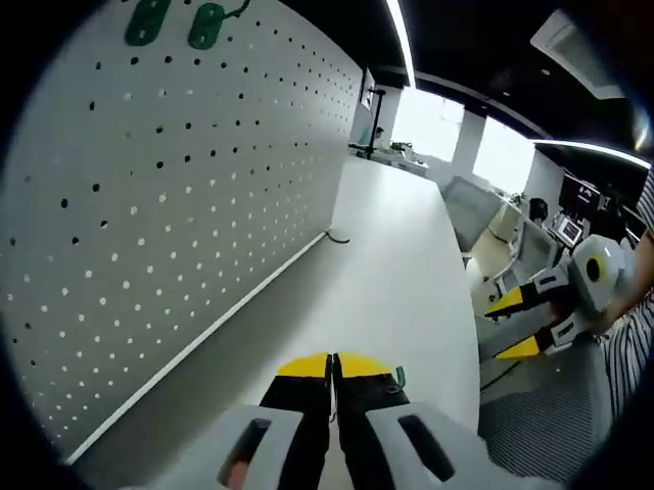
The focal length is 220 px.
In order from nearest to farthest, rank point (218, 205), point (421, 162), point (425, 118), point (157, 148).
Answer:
point (157, 148)
point (218, 205)
point (421, 162)
point (425, 118)

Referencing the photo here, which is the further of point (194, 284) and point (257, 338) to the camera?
point (257, 338)

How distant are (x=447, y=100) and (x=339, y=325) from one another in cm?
599.5

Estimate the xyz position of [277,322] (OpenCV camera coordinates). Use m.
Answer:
(-0.068, 0.093, 0.268)

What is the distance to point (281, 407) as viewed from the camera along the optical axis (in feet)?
0.18

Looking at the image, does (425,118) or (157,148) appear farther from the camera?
(425,118)

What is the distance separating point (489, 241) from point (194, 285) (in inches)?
159.27

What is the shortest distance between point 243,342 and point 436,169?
5.71 meters

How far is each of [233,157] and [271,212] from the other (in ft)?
0.34

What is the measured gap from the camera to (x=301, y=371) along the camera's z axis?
0.08m

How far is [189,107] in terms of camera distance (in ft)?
0.34

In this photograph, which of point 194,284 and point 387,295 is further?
point 387,295

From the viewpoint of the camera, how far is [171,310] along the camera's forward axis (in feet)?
0.53

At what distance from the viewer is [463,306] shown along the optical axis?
14.00 inches

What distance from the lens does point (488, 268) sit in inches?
83.55

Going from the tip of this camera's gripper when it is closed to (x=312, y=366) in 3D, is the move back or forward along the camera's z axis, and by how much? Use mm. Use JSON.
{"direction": "back", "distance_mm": 35}

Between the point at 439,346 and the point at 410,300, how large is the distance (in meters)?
0.10

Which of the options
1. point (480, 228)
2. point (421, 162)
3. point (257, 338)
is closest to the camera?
point (257, 338)

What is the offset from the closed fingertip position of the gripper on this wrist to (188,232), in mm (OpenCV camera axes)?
(-117, -67, 32)

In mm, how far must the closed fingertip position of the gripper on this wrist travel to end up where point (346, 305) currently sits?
197

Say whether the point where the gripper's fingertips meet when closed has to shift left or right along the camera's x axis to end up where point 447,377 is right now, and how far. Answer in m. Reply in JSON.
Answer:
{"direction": "right", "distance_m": 0.163}

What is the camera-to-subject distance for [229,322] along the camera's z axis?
0.25 metres

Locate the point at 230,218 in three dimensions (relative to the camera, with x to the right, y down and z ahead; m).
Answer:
(-0.100, -0.033, 0.201)

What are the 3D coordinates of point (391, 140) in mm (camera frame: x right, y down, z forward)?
(1576, -2788, 4778)

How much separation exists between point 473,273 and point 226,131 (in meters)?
2.49

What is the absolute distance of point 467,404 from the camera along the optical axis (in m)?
0.19

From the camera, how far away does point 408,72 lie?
9.854 feet
